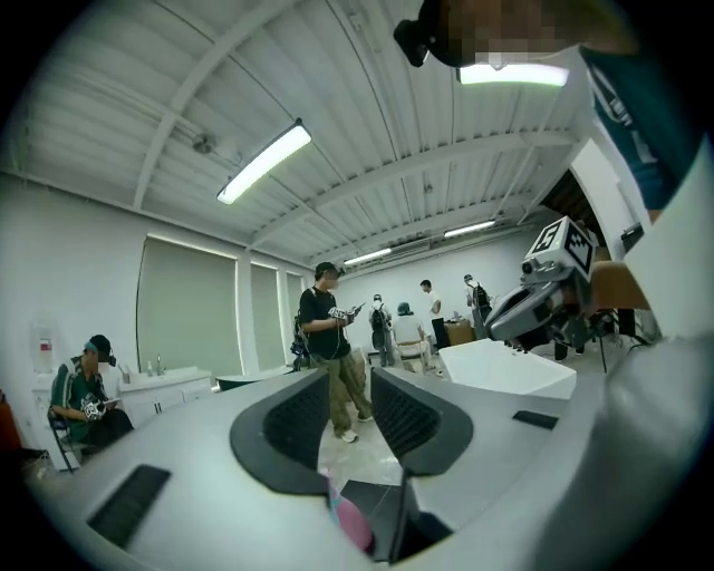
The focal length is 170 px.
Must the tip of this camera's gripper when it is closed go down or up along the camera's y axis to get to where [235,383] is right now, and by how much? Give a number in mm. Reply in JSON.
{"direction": "down", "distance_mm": 1199}

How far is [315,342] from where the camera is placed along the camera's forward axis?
4.738 feet

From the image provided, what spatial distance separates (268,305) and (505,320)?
3854 millimetres

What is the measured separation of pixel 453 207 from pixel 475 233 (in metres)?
1.42

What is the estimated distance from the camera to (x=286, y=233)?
308.0 cm

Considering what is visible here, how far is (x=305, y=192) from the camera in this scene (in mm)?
2157

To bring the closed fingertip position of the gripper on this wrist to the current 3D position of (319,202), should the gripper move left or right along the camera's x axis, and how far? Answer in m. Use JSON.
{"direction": "left", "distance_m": 0.540}

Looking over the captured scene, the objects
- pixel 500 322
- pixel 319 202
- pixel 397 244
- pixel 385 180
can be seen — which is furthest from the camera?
pixel 397 244

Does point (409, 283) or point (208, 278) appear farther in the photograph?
point (409, 283)

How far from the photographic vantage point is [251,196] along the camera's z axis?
6.419 ft

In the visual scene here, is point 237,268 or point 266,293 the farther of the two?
point 266,293

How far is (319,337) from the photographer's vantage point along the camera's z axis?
145.7cm

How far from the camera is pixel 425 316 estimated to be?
4376mm

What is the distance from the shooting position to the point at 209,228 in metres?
2.07

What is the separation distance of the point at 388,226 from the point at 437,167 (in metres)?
1.69

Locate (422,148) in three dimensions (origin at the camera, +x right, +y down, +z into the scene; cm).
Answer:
(82.1, -170.9, 168.1)

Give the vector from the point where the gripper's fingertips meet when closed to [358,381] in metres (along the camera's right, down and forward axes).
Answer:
(0.014, 0.964, 1.505)

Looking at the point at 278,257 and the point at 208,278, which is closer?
the point at 208,278

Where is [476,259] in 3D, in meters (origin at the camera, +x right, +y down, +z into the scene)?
(3.192, -0.686, 3.877)

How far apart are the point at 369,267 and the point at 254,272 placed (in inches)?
114.47

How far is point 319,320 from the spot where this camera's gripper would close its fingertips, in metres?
1.37

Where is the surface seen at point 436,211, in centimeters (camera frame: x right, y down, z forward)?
(168.1, -155.1, 316.2)

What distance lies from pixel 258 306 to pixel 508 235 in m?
6.41

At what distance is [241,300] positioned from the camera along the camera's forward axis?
269.8 centimetres

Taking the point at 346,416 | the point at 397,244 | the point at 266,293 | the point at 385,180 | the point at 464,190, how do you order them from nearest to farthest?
the point at 346,416 → the point at 385,180 → the point at 464,190 → the point at 266,293 → the point at 397,244

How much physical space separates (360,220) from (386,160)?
1393mm

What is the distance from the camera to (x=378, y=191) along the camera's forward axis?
2.41 metres
